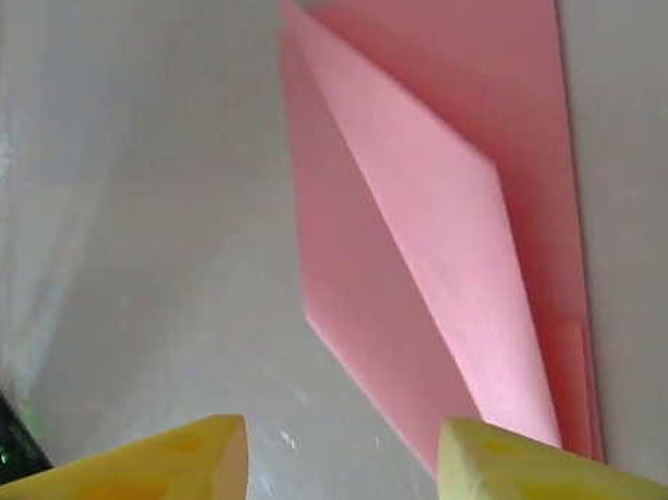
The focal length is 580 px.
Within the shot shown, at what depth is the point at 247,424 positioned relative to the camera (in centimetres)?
24.0

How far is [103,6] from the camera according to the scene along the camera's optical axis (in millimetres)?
278

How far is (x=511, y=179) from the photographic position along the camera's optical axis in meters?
0.148

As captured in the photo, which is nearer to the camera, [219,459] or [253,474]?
[219,459]

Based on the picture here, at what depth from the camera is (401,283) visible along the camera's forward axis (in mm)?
177

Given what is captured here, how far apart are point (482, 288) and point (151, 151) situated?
6.81 inches

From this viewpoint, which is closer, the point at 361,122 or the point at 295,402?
the point at 361,122

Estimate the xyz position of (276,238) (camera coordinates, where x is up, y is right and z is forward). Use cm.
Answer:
(0.4, -2.1, 21.3)

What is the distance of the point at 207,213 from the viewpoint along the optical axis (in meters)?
0.240

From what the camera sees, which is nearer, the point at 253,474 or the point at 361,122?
the point at 361,122

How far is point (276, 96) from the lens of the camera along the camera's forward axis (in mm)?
204

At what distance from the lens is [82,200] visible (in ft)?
1.049

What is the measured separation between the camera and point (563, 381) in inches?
5.71

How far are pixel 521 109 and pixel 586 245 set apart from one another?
37 mm

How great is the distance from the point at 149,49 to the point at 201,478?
0.752 feet

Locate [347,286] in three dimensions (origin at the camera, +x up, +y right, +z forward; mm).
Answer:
(-12, 4, 192)

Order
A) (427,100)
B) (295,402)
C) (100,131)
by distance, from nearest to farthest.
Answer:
(427,100)
(295,402)
(100,131)

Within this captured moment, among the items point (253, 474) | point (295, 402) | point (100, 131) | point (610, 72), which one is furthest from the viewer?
point (100, 131)

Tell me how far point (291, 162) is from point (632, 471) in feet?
0.448

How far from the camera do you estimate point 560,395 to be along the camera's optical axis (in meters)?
0.146

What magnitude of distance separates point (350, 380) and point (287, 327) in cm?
3.3

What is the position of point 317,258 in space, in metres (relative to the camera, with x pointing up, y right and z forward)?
(-0.003, -0.006, 0.200)

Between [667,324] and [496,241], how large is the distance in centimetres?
4.4
